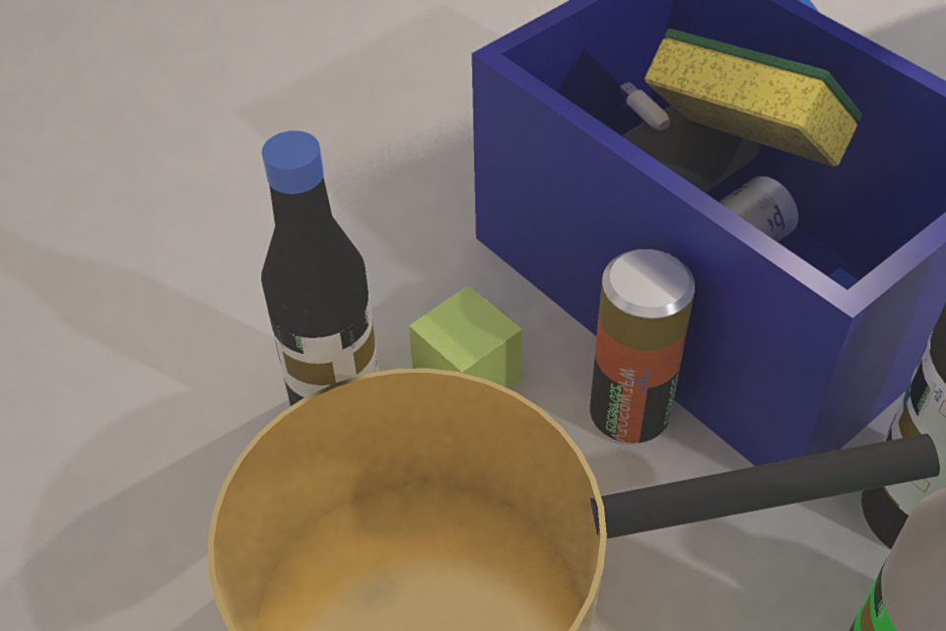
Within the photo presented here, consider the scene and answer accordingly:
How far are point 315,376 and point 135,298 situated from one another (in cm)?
21.9

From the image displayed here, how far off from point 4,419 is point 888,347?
56.6 cm

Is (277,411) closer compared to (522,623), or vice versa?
(522,623)

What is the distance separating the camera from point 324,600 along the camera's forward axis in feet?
2.21

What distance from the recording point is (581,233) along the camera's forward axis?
0.75m

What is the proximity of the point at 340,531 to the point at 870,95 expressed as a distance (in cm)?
44.0

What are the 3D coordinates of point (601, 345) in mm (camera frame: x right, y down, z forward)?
(77, 18, 692)

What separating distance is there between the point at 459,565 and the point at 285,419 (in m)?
0.14

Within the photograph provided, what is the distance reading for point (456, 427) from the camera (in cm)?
67.6

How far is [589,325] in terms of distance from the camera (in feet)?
2.64

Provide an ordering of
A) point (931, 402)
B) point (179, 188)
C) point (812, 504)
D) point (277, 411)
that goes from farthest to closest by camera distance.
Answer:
point (179, 188) > point (277, 411) > point (812, 504) > point (931, 402)

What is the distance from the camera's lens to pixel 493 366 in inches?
29.35

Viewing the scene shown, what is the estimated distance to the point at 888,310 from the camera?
0.63 meters

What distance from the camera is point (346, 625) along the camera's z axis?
66.4cm

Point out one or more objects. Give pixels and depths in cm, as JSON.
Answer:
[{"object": "sponge", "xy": [755, 96], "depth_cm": 69.1}, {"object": "can", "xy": [640, 344], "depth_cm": 66.5}]

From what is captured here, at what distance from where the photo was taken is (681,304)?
0.65 m

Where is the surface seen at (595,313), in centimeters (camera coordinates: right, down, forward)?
(8.4, -0.2, 79.0)

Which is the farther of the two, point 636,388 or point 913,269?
point 636,388
